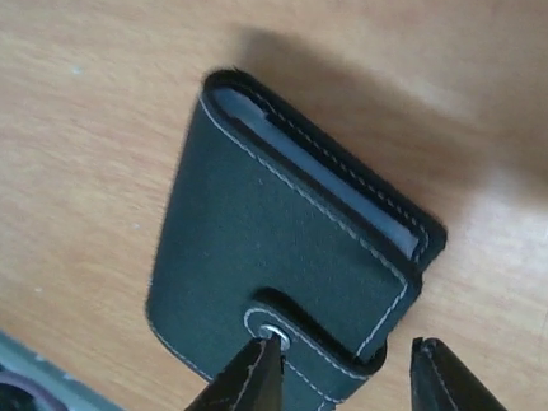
How much space is there between your fingertips and the black card holder at [287, 241] in meters? Answer: 0.036 m, roughly.
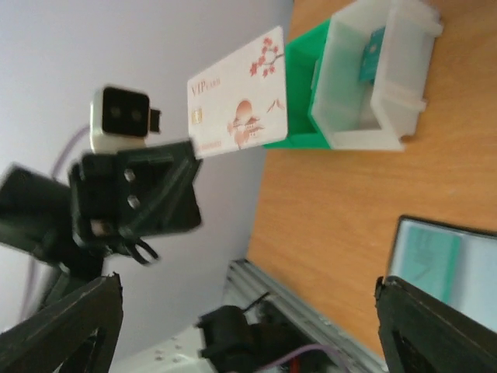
How much space is there between your fingertips and the white VIP card at [237, 97] in meters? Answer: 0.105 m, roughly.
